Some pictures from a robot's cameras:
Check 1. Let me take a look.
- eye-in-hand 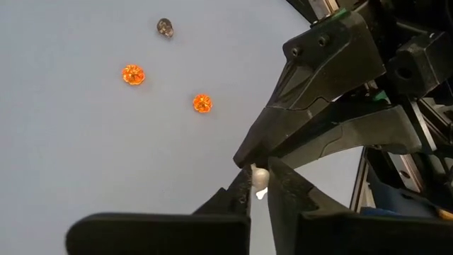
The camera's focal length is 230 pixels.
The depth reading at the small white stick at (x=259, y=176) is 9.8 centimeters.
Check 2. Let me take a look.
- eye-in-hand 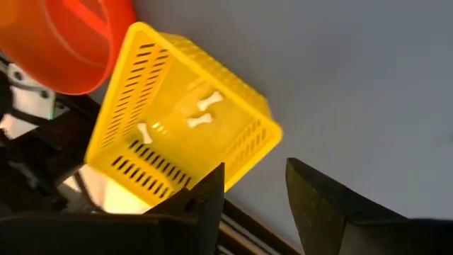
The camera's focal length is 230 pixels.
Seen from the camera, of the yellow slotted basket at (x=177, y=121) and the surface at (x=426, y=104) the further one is the yellow slotted basket at (x=177, y=121).
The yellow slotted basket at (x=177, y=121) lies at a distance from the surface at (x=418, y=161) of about 21.0 centimeters.
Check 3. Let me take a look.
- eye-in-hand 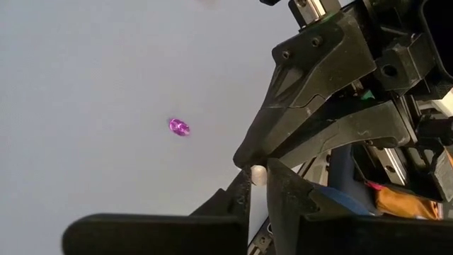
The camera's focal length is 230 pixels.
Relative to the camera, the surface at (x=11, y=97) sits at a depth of 16.7 centimeters.
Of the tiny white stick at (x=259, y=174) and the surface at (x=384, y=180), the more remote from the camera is the surface at (x=384, y=180).
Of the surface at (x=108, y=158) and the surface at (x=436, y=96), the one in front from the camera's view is the surface at (x=436, y=96).
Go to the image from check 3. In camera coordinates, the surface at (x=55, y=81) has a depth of 18.2 centimeters.
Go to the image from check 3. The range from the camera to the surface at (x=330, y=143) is 11.7 centimeters.
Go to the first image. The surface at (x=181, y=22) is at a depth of 32.2 centimeters.
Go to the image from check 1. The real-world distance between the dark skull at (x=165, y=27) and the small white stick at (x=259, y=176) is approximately 26.7 centimeters.
